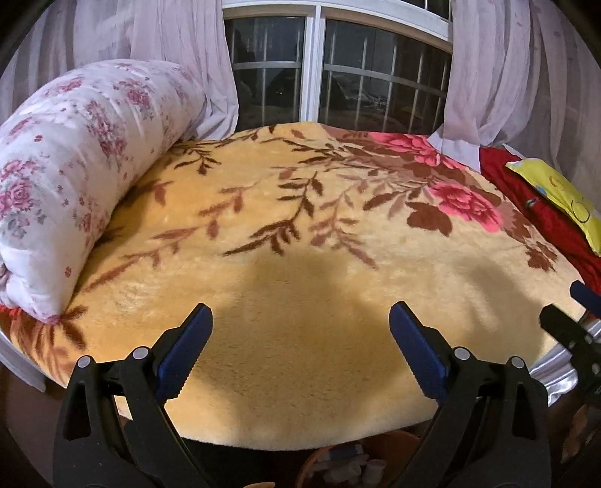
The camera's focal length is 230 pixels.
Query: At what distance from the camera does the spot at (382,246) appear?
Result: 0.281 metres
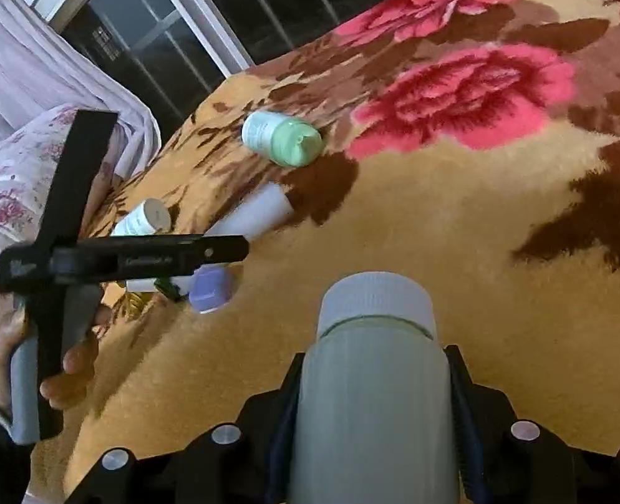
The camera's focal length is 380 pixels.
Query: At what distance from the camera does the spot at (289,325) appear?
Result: 0.205 metres
